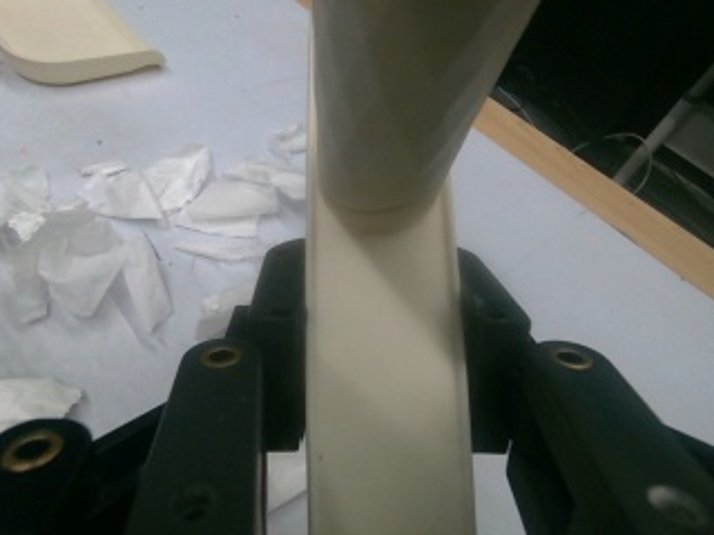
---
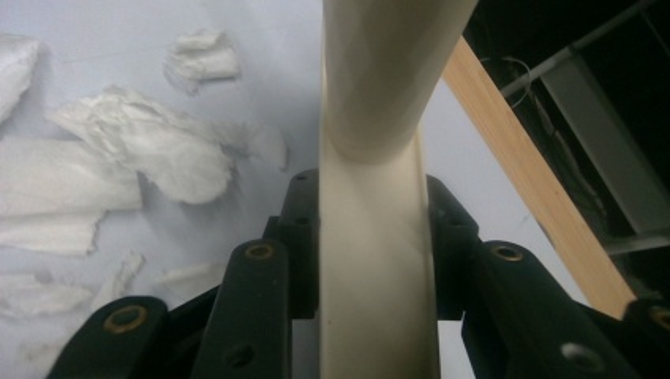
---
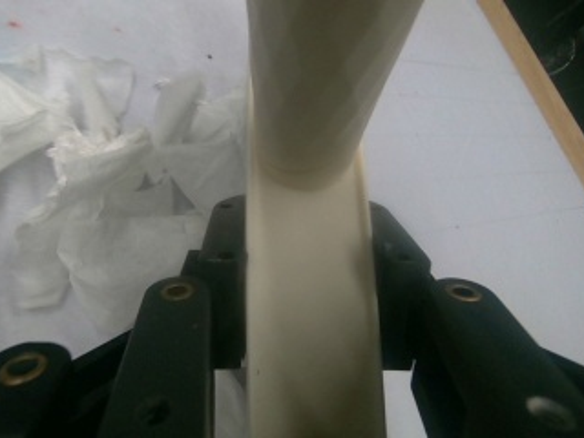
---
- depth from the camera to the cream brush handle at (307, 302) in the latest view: 8.2 cm
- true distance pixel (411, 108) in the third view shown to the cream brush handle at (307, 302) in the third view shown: 20.6 cm
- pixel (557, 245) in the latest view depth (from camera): 26.6 cm
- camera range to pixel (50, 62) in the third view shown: 15.5 cm
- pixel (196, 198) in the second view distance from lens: 13.9 cm
